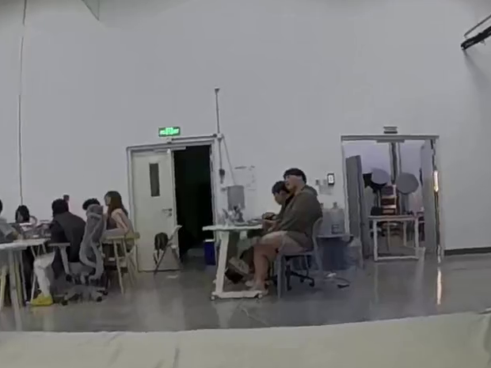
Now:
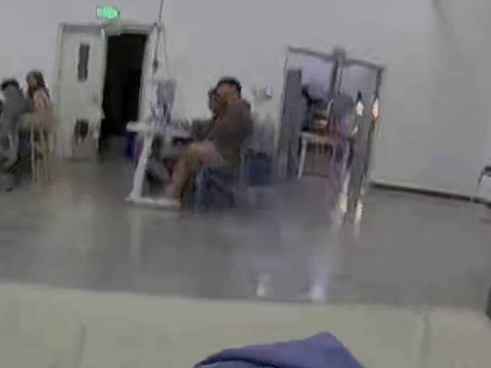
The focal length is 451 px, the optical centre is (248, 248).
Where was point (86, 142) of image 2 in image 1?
[168, 253]
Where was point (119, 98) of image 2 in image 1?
[193, 210]
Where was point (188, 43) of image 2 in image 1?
[249, 151]
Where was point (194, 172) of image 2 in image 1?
[272, 262]
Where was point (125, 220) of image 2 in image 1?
[213, 312]
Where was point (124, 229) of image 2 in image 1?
[213, 319]
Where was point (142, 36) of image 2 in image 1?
[205, 148]
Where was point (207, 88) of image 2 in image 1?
[273, 184]
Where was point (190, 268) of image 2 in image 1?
hidden
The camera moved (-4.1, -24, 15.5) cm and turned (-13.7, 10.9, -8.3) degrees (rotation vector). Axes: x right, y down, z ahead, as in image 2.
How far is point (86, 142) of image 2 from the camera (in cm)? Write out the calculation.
Match in image 1: (168, 253)
Lens distortion: too large to triangulate
Depth: about 637.2 cm
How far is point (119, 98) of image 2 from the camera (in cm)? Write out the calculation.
Match in image 1: (193, 210)
Lens distortion: too large to triangulate
Depth: about 638.7 cm
